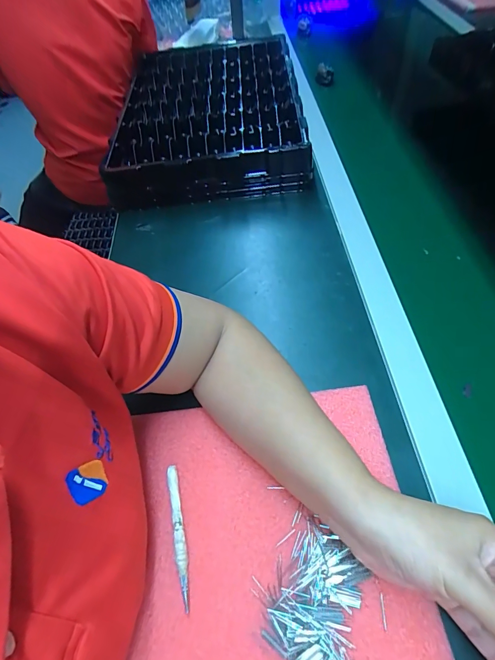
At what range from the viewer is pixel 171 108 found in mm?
699

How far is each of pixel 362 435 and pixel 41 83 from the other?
0.951 metres

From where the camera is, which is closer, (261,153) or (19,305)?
(19,305)

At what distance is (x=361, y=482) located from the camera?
0.863ft

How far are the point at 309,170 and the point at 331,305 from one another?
24.2 cm

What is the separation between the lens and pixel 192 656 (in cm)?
26.6

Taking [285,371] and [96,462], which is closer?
[96,462]

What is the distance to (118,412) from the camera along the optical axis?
283 mm

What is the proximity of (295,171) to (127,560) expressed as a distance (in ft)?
1.756

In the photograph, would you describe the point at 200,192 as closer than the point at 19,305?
No

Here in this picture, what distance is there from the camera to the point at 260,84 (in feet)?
2.366

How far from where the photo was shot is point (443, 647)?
254 millimetres

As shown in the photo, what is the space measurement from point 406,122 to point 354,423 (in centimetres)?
89.4

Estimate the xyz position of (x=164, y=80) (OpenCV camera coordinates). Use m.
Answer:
(-0.174, -0.525, 0.758)

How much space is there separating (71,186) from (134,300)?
2.995 ft

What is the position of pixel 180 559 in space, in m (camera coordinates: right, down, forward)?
(-0.055, 0.188, 0.296)

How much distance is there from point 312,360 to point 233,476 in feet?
0.528

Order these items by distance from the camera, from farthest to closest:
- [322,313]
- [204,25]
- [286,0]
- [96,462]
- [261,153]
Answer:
[286,0] → [204,25] → [261,153] → [322,313] → [96,462]

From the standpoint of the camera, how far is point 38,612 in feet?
0.642

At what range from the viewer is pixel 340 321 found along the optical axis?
0.442 metres

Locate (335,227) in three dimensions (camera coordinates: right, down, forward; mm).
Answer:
(130, -151, 531)

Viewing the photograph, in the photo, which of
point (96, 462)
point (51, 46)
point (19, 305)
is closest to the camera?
point (19, 305)

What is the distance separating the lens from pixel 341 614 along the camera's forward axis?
0.886 feet
